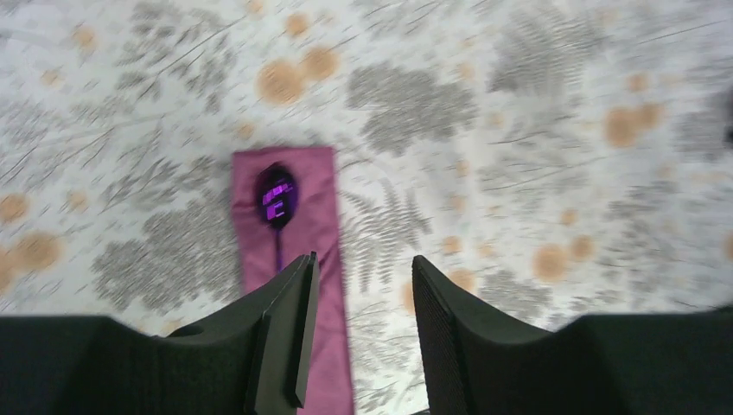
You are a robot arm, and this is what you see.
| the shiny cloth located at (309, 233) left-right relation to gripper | left |
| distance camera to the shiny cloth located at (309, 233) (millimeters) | 326 |
